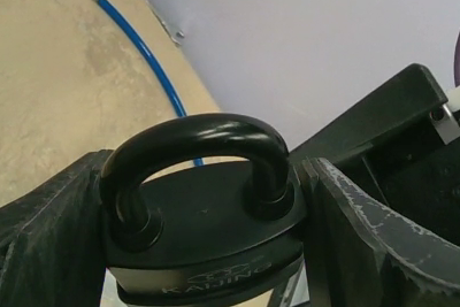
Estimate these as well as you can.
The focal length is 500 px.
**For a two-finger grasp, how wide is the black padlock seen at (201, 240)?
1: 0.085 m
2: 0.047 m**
2

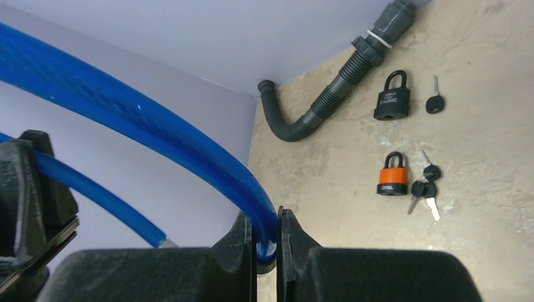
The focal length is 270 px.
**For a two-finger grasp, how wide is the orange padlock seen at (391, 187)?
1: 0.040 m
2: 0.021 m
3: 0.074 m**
1

